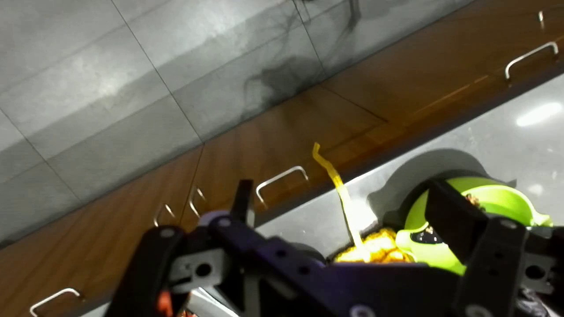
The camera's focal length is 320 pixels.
Question: How far away from the viewer does pixel 513,253 sit? I need it in cm.
Answer: 9.2

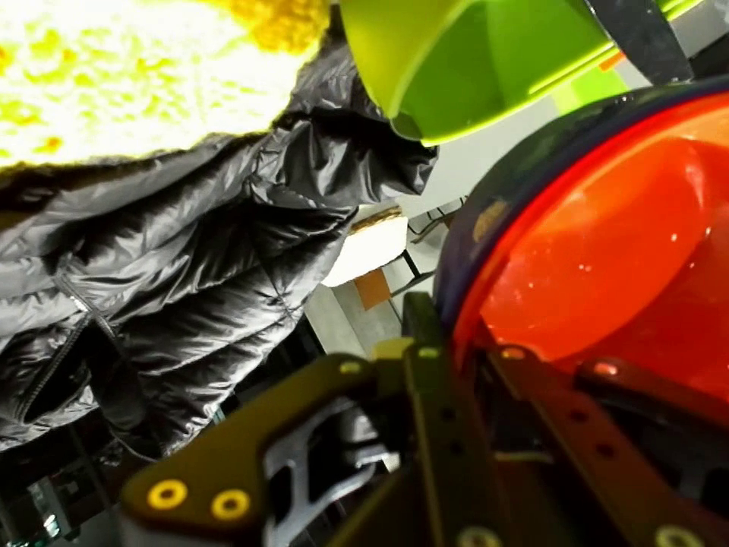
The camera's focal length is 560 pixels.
Question: How far away from the viewer does pixel 505,448 sit? I need it in cm.
Answer: 11.8

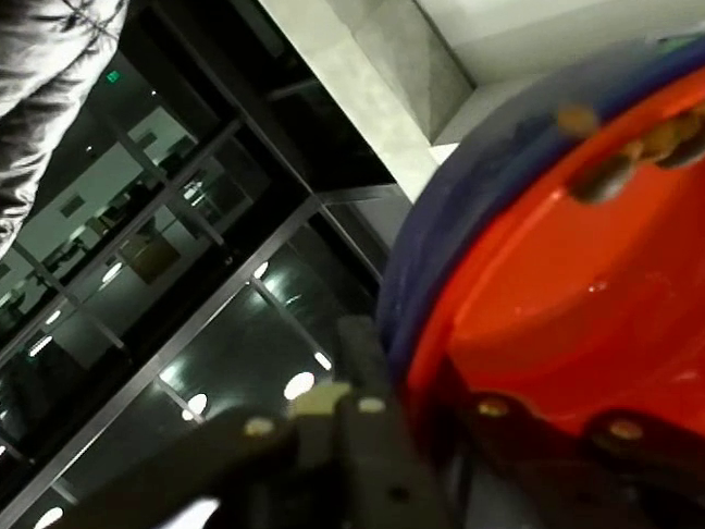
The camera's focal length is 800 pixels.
Question: How far away from the viewer does pixel 667,191 sit? I need it in cm.
Answer: 20.0

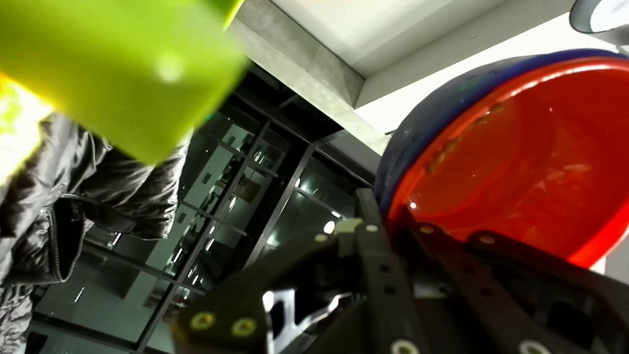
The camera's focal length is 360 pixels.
Question: How far away from the viewer does pixel 519,313 sit? I need it in cm.
Answer: 7.9

